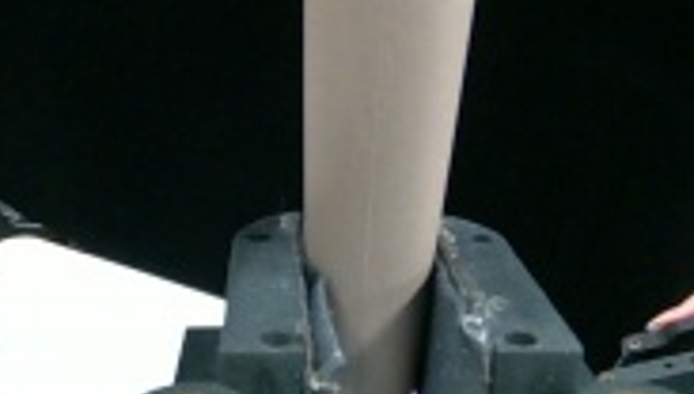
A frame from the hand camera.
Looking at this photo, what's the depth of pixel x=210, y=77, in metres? 1.276 m.
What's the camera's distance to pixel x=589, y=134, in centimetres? 114.7 cm.
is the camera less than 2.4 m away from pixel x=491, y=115 Yes.
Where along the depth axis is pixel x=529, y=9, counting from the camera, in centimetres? 110.7 cm.
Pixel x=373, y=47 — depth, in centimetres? 7.9 cm.
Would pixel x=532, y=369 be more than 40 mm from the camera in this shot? Yes.
